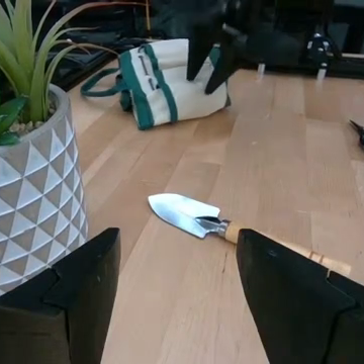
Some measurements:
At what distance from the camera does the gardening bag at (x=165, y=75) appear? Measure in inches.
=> 17.1
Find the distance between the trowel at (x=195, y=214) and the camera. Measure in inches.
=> 12.0
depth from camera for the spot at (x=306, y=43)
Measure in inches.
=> 14.5
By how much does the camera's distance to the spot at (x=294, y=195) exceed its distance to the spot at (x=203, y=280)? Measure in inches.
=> 3.7
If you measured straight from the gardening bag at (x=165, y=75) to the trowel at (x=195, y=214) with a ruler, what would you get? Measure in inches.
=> 8.5
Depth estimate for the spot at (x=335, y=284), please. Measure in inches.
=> 2.8
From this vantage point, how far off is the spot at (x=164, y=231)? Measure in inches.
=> 11.4
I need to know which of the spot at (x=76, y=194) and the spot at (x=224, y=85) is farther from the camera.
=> spot at (x=224, y=85)
